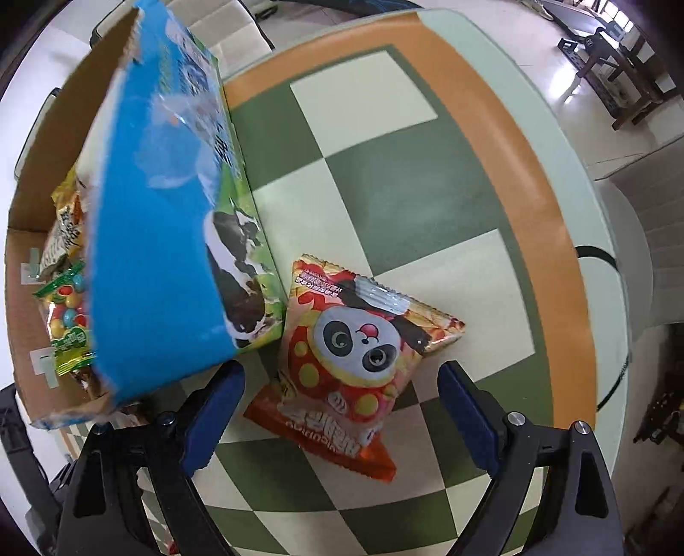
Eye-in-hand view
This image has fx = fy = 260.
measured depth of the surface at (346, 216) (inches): 6
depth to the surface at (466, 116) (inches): 5
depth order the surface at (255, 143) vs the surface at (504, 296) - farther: surface at (255, 143)
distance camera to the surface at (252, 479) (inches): 6
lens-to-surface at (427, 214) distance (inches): 5
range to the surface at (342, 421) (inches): 5
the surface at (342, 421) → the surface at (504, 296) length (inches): 4
